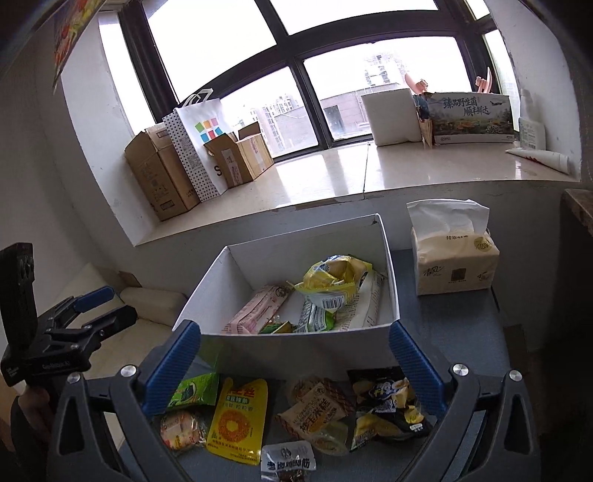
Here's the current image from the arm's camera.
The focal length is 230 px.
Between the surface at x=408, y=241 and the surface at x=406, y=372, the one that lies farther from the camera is the surface at x=408, y=241.
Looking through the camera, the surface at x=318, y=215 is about 17.7 inches away.
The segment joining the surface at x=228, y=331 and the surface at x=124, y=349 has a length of 40.2 inches.
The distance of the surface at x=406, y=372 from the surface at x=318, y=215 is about 15.3 inches.
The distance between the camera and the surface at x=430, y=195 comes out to 13.4 inches.
